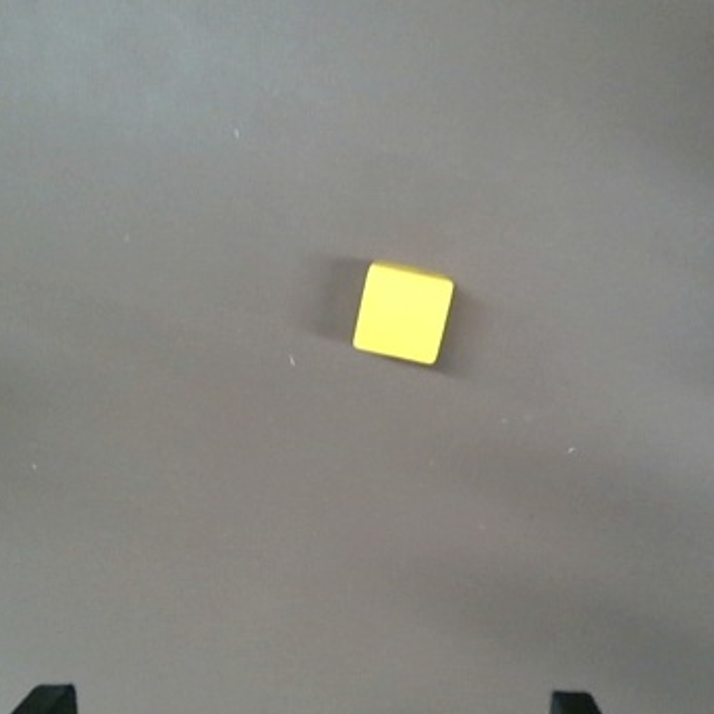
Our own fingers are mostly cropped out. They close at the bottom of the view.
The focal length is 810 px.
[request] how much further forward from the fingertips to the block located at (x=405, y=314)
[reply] 31.4 cm
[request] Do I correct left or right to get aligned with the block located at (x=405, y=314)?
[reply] right
